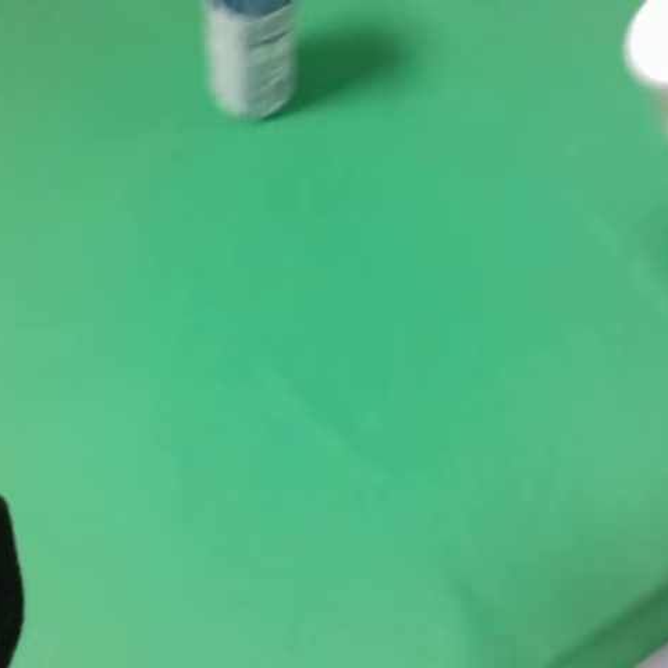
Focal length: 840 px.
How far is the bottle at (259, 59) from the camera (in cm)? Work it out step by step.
Actual size ≈ 5.3 cm
Endpoints: (209, 59), (295, 59)
Apparent size = 295 - 209 = 86 px
Distance = focal length * actual size / apparent size = 840 * 5.3 / 86 = 51.8 cm
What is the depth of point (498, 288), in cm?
53.2
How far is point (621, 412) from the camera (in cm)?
51.7
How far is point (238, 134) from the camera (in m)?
0.542
